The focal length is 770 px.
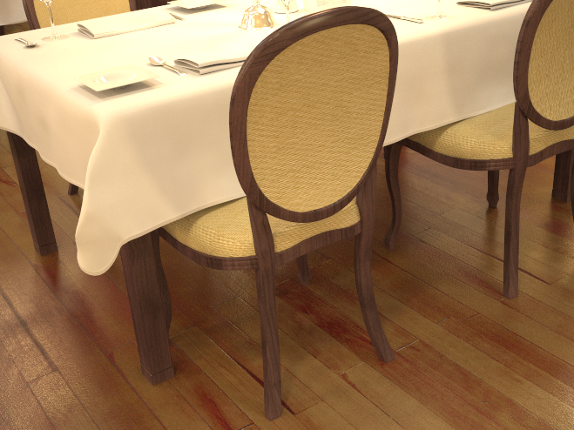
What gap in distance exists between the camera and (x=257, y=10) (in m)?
2.28

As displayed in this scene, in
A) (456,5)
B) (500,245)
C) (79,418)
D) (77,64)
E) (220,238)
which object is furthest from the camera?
(500,245)

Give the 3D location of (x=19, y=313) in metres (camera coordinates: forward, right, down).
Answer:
(2.38, -0.83, 0.31)

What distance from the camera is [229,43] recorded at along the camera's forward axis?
215 centimetres

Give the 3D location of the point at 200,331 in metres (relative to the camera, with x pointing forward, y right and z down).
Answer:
(2.23, -0.25, 0.34)

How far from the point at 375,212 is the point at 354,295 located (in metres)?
0.57

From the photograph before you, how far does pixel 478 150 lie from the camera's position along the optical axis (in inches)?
85.3

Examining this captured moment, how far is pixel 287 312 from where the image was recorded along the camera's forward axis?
7.48 feet

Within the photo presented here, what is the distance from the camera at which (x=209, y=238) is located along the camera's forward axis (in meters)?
1.77

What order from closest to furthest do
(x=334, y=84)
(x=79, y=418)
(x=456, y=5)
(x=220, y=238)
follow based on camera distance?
(x=334, y=84)
(x=220, y=238)
(x=79, y=418)
(x=456, y=5)

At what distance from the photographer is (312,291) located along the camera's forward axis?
238 cm

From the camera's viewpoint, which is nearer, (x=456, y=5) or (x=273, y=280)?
(x=273, y=280)

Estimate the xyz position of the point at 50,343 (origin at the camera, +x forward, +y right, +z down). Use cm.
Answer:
(222, -68, 37)

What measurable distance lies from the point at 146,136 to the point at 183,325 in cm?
74

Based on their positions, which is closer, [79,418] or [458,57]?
[79,418]

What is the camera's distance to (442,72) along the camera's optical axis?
2163 mm

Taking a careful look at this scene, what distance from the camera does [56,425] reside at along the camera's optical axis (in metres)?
1.90

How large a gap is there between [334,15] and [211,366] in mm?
1024

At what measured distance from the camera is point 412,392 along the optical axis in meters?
1.92

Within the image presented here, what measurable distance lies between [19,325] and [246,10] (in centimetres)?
116

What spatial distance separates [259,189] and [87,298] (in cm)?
103

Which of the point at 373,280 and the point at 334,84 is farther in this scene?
the point at 373,280

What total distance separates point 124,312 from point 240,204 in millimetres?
722
